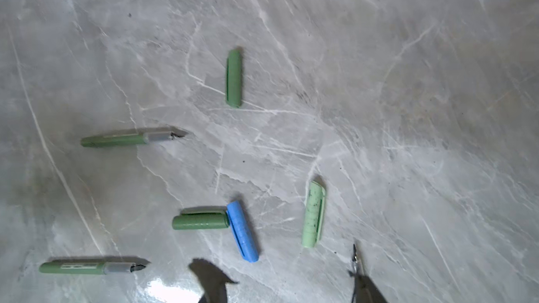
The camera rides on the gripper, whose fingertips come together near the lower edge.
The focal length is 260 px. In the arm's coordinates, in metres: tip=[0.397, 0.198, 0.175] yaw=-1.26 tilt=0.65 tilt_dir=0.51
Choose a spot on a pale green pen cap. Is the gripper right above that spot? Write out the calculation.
Pale green pen cap: pixel (316, 194)
Going straight down, the gripper lands at: (309, 229)
Offset right in the picture ≈ 0.008 m
Offset up in the picture ≈ 0.030 m
Picture right, in the arm's axes = (cos(yaw), sin(yaw)) = (cos(-1.26), sin(-1.26)) = (0.306, -0.952)
Picture up, in the arm's axes = (-sin(yaw), cos(yaw)) = (0.952, 0.306)
Move = offset right × picture right + offset up × picture up = 0.008 × (0.306, -0.952) + 0.030 × (0.952, 0.306) = (0.031, 0.002) m
New position = tip + move = (0.397, 0.198) + (0.031, 0.002) = (0.428, 0.200) m
Distance to move = √(0.031² + 0.002²) = 0.031 m
Lined up (within 0.02 m)? 0.031 ≥ 0.02, so no
